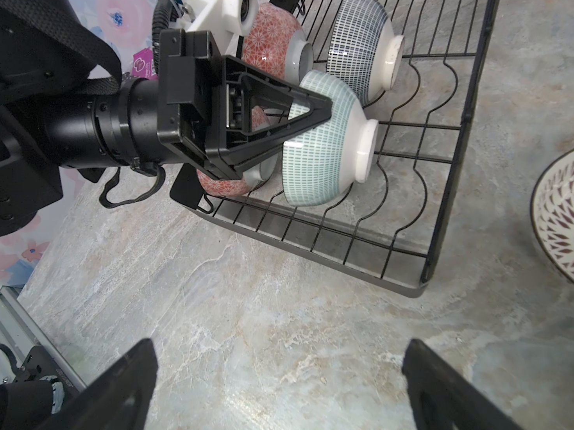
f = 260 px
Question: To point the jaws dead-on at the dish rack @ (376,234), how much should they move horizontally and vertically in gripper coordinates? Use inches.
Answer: 3.8 inches right, 2.5 inches down

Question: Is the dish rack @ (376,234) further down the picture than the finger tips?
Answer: no

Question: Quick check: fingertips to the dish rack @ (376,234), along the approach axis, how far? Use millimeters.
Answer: ~175 millimeters

